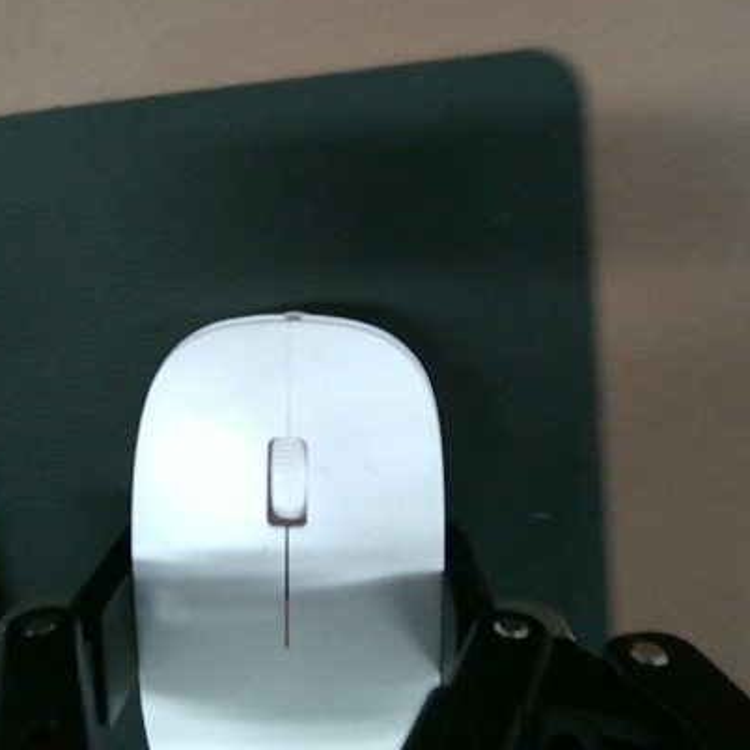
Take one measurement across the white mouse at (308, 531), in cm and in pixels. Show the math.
Actual size ≈ 5.9 cm
Endpoints: (133, 531), (443, 531)
Apparent size = 443 − 133 = 310 px
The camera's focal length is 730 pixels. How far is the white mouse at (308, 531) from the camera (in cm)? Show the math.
Distance = focal length × actual size / apparent size = 730 × 5.9 / 310 = 13.9 cm
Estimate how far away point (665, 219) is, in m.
0.154
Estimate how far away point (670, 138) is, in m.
0.151
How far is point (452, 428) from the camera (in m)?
0.162
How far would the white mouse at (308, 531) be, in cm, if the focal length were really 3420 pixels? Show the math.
Distance = focal length × actual size / apparent size = 3420 × 5.9 / 310 = 65.1 cm
